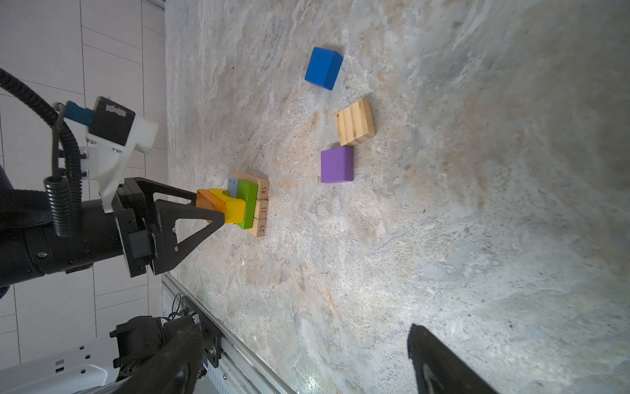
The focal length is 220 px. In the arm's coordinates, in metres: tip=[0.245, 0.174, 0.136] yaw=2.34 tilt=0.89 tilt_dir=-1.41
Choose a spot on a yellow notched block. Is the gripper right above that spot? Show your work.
Yellow notched block: pixel (230, 206)
Going straight down, the gripper lands at: (408, 277)
Gap right in the image ≈ -0.200 m
Gap up in the image ≈ 0.058 m
Image right, in the arm's axes = (cos(yaw), sin(yaw)) = (cos(2.34), sin(2.34)) = (-0.696, 0.718)
Image up, in the arm's axes = (-sin(yaw), cos(yaw)) = (-0.718, -0.696)
Move = gap right × image right + gap up × image up = -0.200 × (-0.696, 0.718) + 0.058 × (-0.718, -0.696) = (0.098, -0.184) m
Target = tip + move = (0.245, 0.174) + (0.098, -0.184) = (0.343, -0.010) m
Distance to move = √(0.098² + (-0.184)²) = 0.208 m
Lined up (within 0.02 m)? 0.208 ≥ 0.02, so no
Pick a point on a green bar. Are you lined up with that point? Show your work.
Green bar: pixel (248, 187)
Going straight down, the gripper lands at: (408, 277)
Gap right in the image ≈ -0.196 m
Gap up in the image ≈ 0.081 m
Image right, in the arm's axes = (cos(yaw), sin(yaw)) = (cos(2.34), sin(2.34)) = (-0.696, 0.718)
Image up, in the arm's axes = (-sin(yaw), cos(yaw)) = (-0.718, -0.696)
Move = gap right × image right + gap up × image up = -0.196 × (-0.696, 0.718) + 0.081 × (-0.718, -0.696) = (0.078, -0.197) m
Target = tip + move = (0.245, 0.174) + (0.078, -0.197) = (0.323, -0.023) m
Distance to move = √(0.078² + (-0.197)²) = 0.212 m
Lined up (within 0.02 m)? 0.212 ≥ 0.02, so no
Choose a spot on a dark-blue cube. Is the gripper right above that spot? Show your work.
Dark-blue cube: pixel (325, 64)
Going straight down, the gripper lands at: (408, 277)
Gap right in the image ≈ -0.072 m
Gap up in the image ≈ 0.186 m
Image right, in the arm's axes = (cos(yaw), sin(yaw)) = (cos(2.34), sin(2.34)) = (-0.696, 0.718)
Image up, in the arm's axes = (-sin(yaw), cos(yaw)) = (-0.718, -0.696)
Move = gap right × image right + gap up × image up = -0.072 × (-0.696, 0.718) + 0.186 × (-0.718, -0.696) = (-0.083, -0.181) m
Target = tip + move = (0.245, 0.174) + (-0.083, -0.181) = (0.162, -0.007) m
Distance to move = √((-0.083)² + (-0.181)²) = 0.199 m
Lined up (within 0.02 m)? 0.199 ≥ 0.02, so no
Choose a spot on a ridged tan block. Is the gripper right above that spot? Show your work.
Ridged tan block: pixel (355, 126)
Going straight down, the gripper lands at: (408, 277)
Gap right in the image ≈ -0.039 m
Gap up in the image ≈ 0.122 m
Image right, in the arm's axes = (cos(yaw), sin(yaw)) = (cos(2.34), sin(2.34)) = (-0.696, 0.718)
Image up, in the arm's axes = (-sin(yaw), cos(yaw)) = (-0.718, -0.696)
Move = gap right × image right + gap up × image up = -0.039 × (-0.696, 0.718) + 0.122 × (-0.718, -0.696) = (-0.060, -0.113) m
Target = tip + move = (0.245, 0.174) + (-0.060, -0.113) = (0.185, 0.061) m
Distance to move = √((-0.060)² + (-0.113)²) = 0.128 m
Lined up (within 0.02 m)? 0.128 ≥ 0.02, so no
